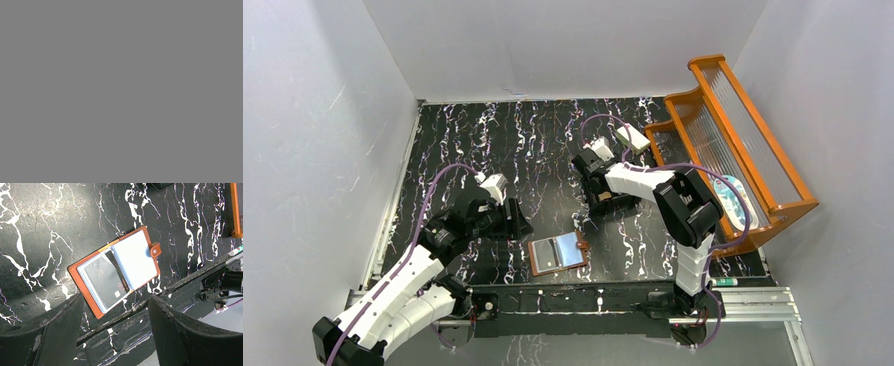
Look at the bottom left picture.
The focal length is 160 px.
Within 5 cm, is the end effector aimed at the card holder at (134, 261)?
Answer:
no
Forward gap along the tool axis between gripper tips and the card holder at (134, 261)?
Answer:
The card holder at (134, 261): 12.9 cm.
